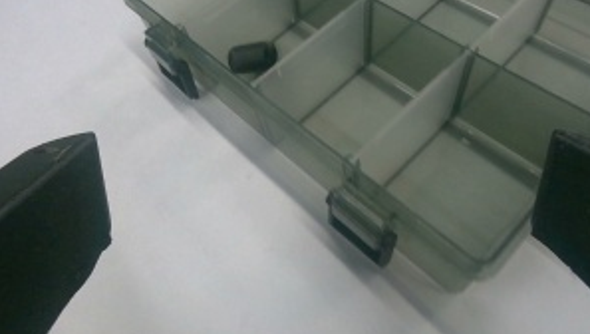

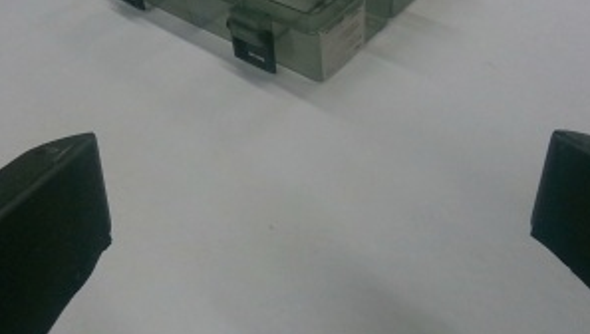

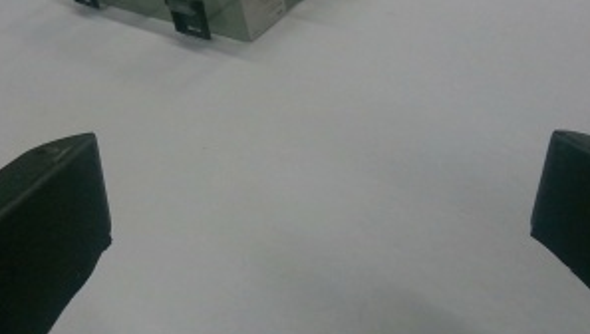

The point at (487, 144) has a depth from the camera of 7 in.
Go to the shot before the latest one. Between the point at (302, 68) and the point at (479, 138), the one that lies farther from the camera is the point at (302, 68).
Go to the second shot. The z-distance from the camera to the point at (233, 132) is 8 in.
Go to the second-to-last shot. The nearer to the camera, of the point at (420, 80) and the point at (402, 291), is the point at (402, 291).
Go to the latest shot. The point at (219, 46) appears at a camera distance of 10 in.
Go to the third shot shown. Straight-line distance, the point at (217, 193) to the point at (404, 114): 3 in.
